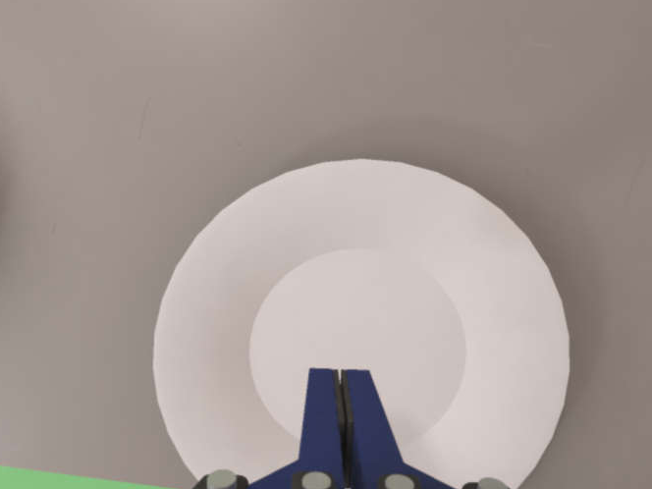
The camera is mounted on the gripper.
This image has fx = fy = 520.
the plate at [372, 304] further than 10 centimeters from cam
(yes/no)
Answer:
yes
In this image, is the point at [601, 465] over 10 centimeters away from the camera? (yes/no)
Answer:
yes
Check: the point at [267, 252] nearer than 12 centimeters to camera? (yes/no)
Answer:
no
I'd like the distance from the camera to the point at [523, 473].
Answer:
18.5 centimeters
Would you say the point at [78, 145] sits under 30 centimeters away from the camera? (yes/no)
Answer:
yes
Distance from the point at [78, 145] to the plate at [372, 304]?
Answer:
12.0 centimeters
